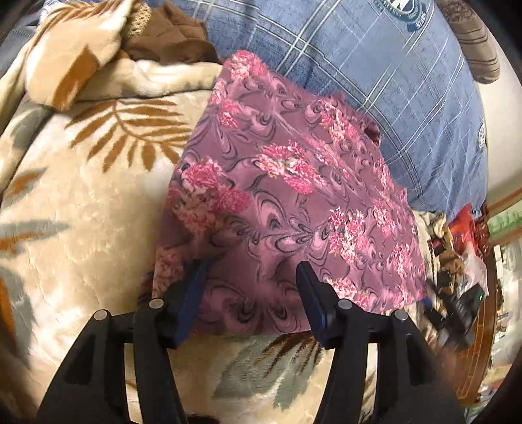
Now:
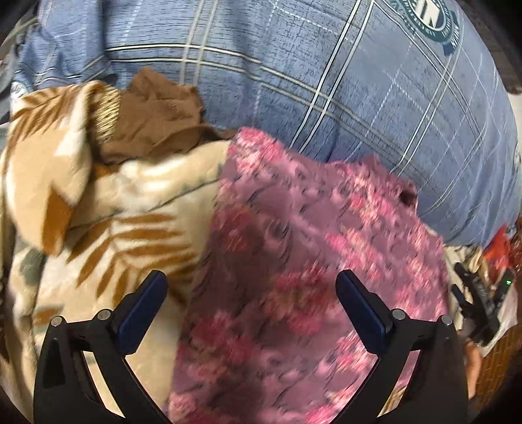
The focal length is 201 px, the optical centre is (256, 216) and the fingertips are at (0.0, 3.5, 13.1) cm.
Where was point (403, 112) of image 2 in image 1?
[366, 64]
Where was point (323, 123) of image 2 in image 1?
[300, 61]
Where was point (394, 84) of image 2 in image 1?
[360, 43]
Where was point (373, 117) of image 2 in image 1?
[341, 63]
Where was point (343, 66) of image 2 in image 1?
[320, 22]
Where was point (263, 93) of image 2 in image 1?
[256, 32]
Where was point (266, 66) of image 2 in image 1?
[261, 14]
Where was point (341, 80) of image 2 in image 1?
[318, 31]
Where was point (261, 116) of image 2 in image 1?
[252, 47]
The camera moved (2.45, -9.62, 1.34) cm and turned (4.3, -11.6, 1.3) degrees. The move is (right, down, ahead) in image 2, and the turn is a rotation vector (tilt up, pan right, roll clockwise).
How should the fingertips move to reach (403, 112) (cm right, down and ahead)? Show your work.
In image 1: (366, 64)
Lens distortion: too large to triangulate
Depth by eye ≈ 17.3 cm
Right of the camera ≈ 18.0 cm
Down from the camera ≈ -12.8 cm
Offset = (right, down, depth) - fingertips = (18.0, -12.8, 17.3) - (0.0, 3.5, 13.1) = (18.0, -16.3, 4.2) cm
If I closed now, would that point be between the fingertips? no
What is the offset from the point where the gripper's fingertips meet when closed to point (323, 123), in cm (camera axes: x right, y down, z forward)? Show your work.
In image 1: (300, 61)
Lens distortion: too large to triangulate
Depth by eye ≈ 19.7 cm
Right of the camera ≈ 7.4 cm
Down from the camera ≈ -10.3 cm
Offset = (right, down, depth) - fingertips = (7.4, -10.3, 19.7) - (0.0, 3.5, 13.1) = (7.4, -13.8, 6.6) cm
If I closed now, would that point be between the fingertips? no
